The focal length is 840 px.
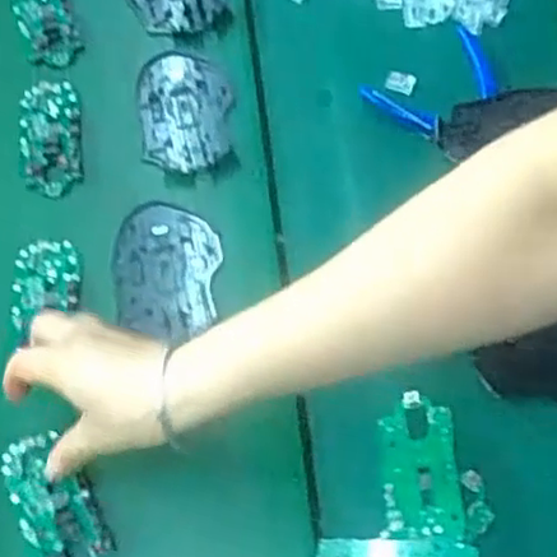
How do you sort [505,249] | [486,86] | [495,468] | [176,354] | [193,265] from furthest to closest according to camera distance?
[486,86] > [193,265] > [495,468] > [176,354] > [505,249]

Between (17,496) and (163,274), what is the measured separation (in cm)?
17.2

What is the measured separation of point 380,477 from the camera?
496 millimetres

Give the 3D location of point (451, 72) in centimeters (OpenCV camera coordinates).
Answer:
(13.4, -15.9, 65.0)

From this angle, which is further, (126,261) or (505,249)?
(126,261)

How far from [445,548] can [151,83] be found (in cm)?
40.8

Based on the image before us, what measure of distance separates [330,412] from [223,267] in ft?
0.427

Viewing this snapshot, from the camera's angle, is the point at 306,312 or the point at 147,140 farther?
the point at 147,140

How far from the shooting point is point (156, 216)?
1.984 feet

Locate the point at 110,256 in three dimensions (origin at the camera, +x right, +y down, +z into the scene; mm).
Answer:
(-117, -15, 587)

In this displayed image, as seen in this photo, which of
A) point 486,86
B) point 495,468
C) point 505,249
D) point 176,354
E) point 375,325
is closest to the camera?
point 505,249

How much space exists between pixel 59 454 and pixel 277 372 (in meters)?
0.156

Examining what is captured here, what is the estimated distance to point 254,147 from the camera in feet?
2.045

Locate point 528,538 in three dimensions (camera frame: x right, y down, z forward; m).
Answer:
(0.148, 0.154, 0.488)

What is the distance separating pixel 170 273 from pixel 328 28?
0.793 feet

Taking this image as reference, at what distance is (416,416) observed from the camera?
507 mm

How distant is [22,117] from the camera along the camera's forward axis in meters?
0.650

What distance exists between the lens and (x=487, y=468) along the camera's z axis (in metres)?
0.506

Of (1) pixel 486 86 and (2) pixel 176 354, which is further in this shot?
(1) pixel 486 86

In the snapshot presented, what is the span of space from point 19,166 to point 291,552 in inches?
13.43

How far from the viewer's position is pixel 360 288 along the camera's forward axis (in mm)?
389

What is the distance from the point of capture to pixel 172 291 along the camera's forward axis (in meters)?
0.573

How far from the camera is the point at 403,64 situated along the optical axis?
657 mm
